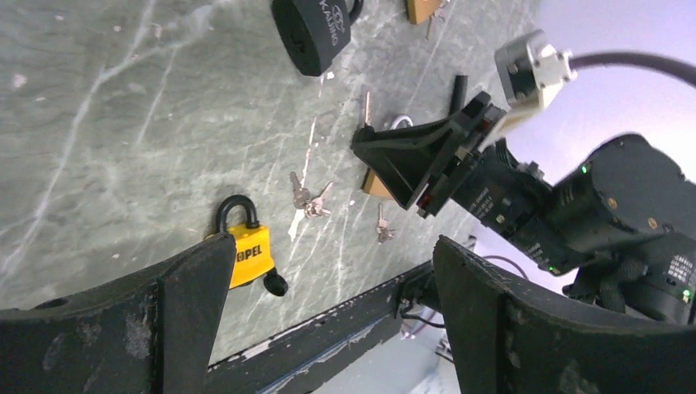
- If I'm looking through this camera, how far away is the spot at (462, 183)? A rough figure will do.
- 11 in
- i need the depth for the spot at (264, 133)
A rough figure will do.
- 11 in
- please estimate depth for the spot at (354, 107)
A rough figure will do.
- 13 in
- What distance separates the spot at (66, 224) from the camera? A rough figure will do.
- 7 in
- What's the distance to the spot at (106, 132) from the camera position? A rough figure will do.
- 7 in
